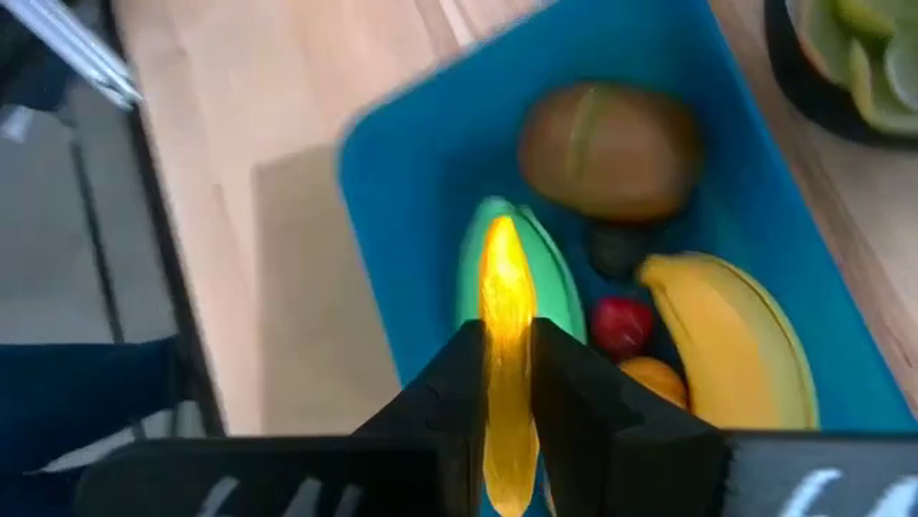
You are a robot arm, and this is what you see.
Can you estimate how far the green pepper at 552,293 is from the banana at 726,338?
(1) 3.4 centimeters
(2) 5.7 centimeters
2
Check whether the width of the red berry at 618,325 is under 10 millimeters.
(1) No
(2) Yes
1
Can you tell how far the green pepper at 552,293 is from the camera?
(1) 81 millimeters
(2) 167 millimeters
2
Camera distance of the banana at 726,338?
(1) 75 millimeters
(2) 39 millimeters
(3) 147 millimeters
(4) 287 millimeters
3
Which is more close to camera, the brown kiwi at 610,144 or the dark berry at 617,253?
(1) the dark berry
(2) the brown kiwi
2
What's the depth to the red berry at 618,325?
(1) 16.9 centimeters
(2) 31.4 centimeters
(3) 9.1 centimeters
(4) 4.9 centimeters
1
